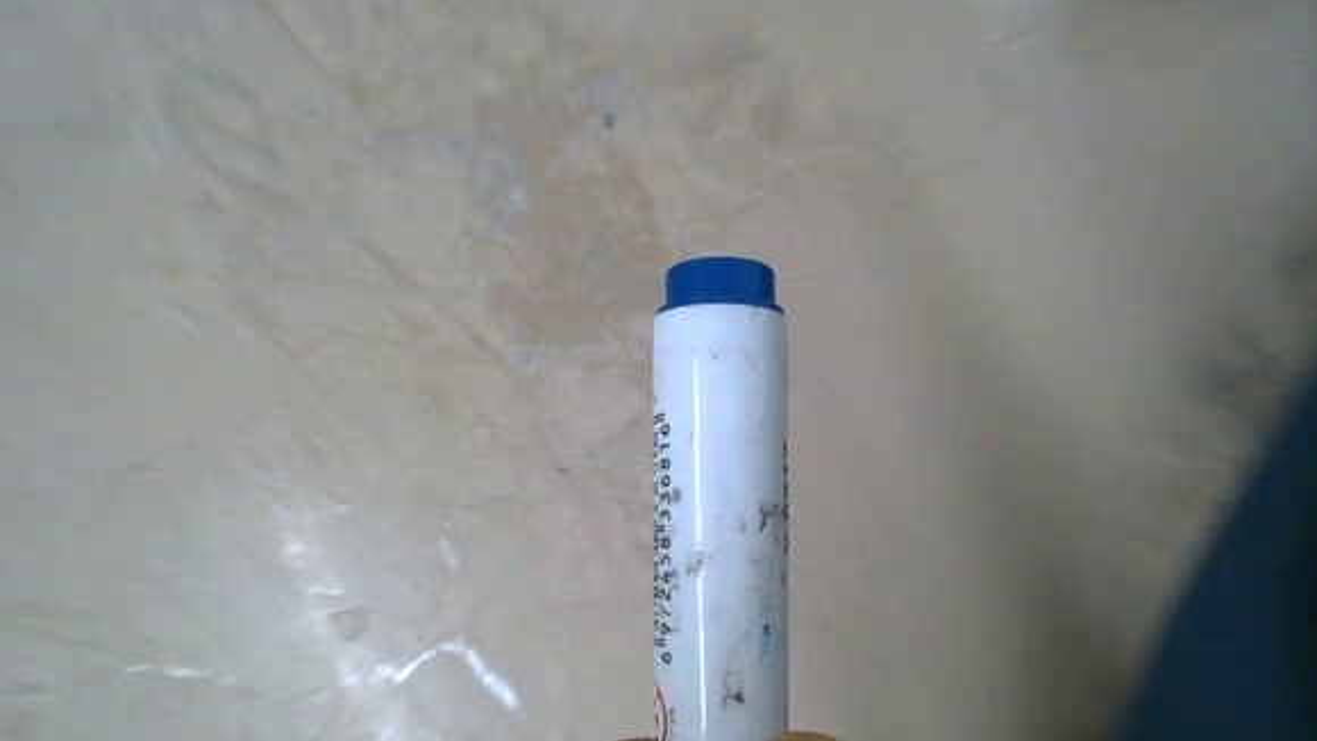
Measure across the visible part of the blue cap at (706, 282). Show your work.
Actual size ~ 1.1 cm
Endpoints: (666, 282), (773, 284)
Size in pixels = sqrt((773 - 666)**2 + (284 - 282)**2) = 107 px
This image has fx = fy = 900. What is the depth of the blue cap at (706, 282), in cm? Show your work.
Depth = focal length * actual size / size in pixels = 900 * 1.1 / 107 = 9.3 cm
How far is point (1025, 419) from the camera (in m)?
0.18
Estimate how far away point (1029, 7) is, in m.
0.20
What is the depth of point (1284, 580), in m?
0.17
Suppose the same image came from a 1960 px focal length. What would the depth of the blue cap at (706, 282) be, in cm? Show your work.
Depth = focal length * actual size / size in pixels = 1960 * 1.1 / 107 = 20.1 cm
